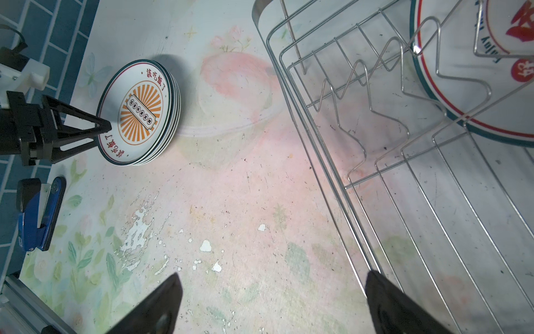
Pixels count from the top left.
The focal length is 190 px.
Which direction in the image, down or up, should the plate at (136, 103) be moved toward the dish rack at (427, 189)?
down
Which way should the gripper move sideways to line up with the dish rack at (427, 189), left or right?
right
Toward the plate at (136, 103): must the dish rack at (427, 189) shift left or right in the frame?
left
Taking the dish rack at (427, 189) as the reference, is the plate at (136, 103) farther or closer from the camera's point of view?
farther
